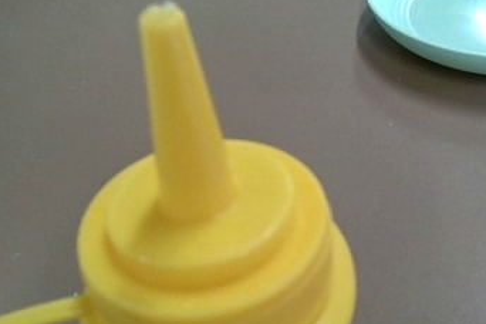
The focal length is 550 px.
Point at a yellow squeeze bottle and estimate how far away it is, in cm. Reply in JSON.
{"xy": [216, 266], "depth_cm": 7.6}
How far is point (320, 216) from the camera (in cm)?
8.8
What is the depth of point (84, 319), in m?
0.090
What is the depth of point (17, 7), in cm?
50.6
